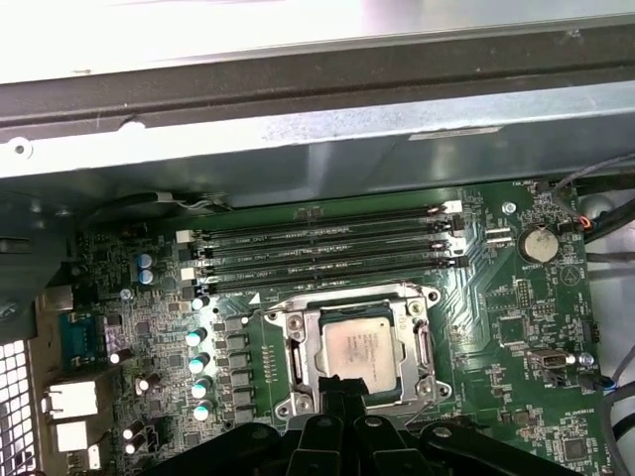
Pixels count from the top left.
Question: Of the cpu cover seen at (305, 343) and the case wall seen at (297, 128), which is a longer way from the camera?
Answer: Probably the cpu cover.

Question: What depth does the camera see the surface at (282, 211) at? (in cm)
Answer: 22.8 cm from the camera.

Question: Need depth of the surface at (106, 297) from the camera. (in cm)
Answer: 22.4 cm from the camera.

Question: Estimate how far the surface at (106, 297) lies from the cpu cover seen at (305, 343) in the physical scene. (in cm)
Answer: The distance is about 11.7 cm.

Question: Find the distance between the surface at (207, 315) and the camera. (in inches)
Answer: It's about 8.9 in away.

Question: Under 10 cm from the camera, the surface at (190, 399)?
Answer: No.

